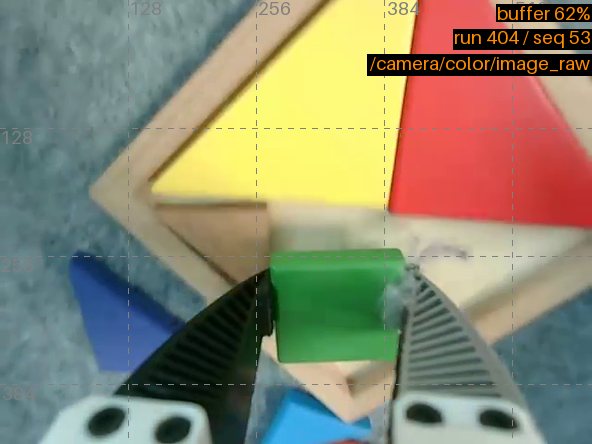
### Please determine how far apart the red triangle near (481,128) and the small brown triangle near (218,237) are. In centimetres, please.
8 cm.

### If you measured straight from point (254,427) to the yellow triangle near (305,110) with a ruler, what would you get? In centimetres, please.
13 cm.

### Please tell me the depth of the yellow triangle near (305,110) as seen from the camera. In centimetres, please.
11 cm.

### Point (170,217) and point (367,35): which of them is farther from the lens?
Point (170,217).

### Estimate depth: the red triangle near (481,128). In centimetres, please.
11 cm.

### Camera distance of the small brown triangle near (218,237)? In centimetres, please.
13 cm.

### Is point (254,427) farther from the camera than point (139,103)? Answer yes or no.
Yes.

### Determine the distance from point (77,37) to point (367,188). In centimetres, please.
9 cm.

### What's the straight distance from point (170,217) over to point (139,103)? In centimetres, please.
3 cm.

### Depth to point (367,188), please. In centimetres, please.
12 cm.

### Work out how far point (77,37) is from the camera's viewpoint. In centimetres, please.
12 cm.

